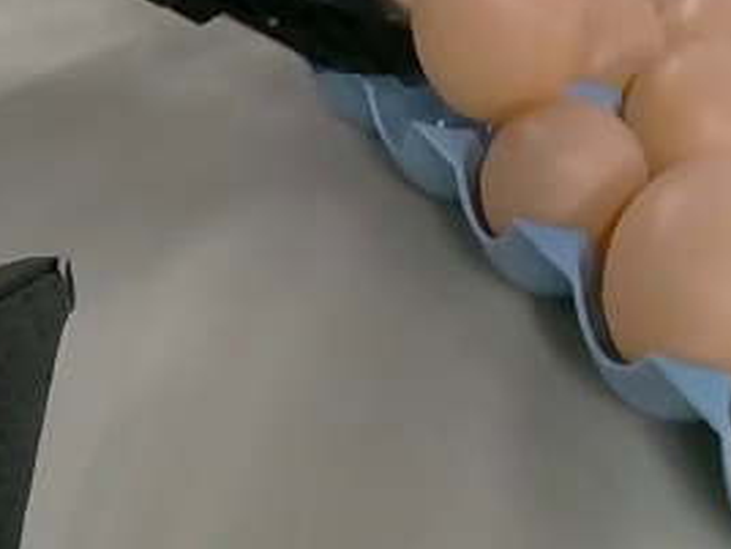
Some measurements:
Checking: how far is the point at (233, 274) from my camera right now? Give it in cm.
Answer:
Roughly 28.4 cm
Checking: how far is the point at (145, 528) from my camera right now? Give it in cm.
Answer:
Roughly 21.6 cm
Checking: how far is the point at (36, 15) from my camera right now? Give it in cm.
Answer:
Roughly 39.3 cm
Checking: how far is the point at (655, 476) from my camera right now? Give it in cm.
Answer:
Roughly 23.9 cm
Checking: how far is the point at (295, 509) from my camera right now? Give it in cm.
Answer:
Roughly 22.3 cm
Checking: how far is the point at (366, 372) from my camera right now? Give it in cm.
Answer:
Roughly 25.9 cm
